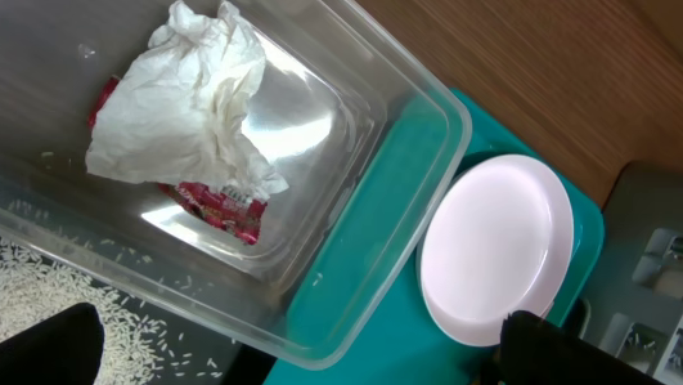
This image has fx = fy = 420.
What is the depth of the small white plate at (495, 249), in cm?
40.5
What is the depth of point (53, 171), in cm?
27.5
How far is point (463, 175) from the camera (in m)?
0.368
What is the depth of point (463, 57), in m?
0.378
